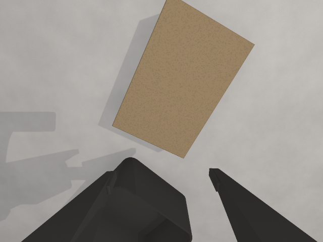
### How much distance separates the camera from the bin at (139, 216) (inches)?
Approximately 10.9 in.

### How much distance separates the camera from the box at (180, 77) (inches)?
Approximately 6.5 in.

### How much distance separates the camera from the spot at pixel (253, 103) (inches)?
Approximately 8.5 in.

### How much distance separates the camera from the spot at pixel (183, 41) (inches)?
Approximately 6.0 in.

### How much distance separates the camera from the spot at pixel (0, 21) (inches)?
Approximately 7.5 in.

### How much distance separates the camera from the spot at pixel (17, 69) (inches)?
Approximately 8.1 in.

